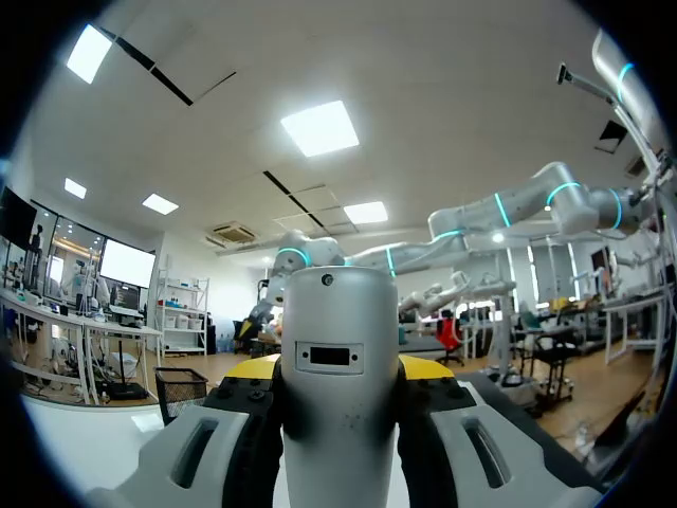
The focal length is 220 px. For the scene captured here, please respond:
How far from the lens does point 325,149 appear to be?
2.062 meters

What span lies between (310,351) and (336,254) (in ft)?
1.973

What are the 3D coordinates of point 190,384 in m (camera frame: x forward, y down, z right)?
(0.226, 0.174, -0.216)

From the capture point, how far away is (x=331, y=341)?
0.079 m

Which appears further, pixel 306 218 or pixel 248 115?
pixel 306 218

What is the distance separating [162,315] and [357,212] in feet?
13.440

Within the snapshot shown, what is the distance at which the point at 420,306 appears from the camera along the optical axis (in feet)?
5.260

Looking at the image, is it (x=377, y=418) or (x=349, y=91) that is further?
(x=349, y=91)

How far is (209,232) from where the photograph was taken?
400.0 cm

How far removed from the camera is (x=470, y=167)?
225.4 centimetres

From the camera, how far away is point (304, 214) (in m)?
3.529

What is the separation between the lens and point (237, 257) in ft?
16.915

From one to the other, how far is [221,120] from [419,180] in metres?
2.393

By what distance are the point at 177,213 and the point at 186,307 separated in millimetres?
1955

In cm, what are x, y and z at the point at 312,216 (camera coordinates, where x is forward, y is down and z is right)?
(362.6, -75.1, -51.4)

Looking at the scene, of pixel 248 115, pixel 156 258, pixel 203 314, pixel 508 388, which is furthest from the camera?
pixel 203 314

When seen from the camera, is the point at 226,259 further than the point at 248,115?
Yes

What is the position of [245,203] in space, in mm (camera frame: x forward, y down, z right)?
(3088, -882, -1480)

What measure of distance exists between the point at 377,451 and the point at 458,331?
443.9 centimetres

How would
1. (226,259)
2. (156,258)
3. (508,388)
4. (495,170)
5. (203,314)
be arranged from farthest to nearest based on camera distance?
(226,259), (203,314), (156,258), (495,170), (508,388)

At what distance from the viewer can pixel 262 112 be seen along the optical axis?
1586mm

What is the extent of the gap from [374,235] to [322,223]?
102.3cm

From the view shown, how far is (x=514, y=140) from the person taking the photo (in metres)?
1.632
